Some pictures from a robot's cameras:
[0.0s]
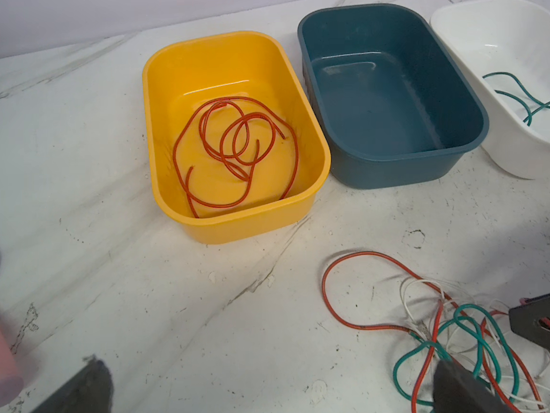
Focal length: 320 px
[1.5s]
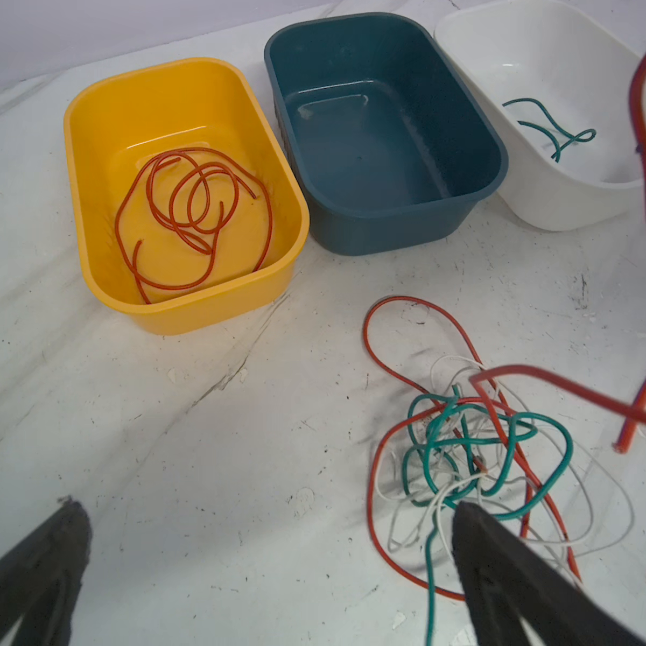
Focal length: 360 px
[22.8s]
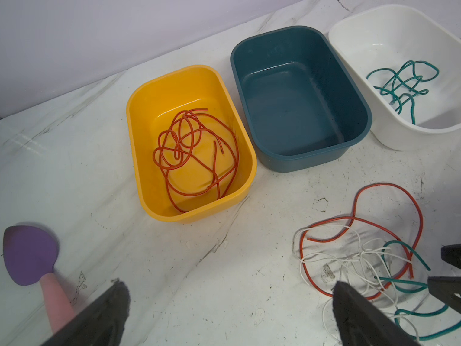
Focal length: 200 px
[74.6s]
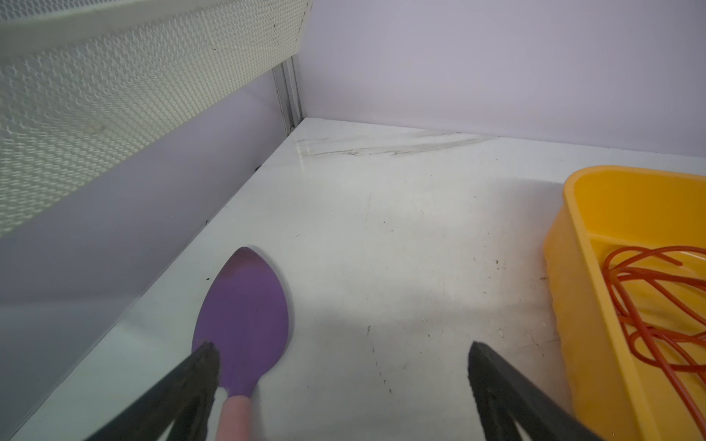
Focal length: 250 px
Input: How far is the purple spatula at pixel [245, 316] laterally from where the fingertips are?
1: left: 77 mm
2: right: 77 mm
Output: 1
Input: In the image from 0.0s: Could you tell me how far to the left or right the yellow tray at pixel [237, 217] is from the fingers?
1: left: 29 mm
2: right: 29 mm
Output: 1
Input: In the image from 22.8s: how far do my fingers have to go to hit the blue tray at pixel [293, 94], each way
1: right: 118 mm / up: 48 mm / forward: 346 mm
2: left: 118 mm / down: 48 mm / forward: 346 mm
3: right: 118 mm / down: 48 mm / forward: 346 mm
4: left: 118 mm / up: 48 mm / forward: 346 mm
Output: 1
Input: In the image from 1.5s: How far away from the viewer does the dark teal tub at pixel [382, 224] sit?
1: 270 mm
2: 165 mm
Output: 1
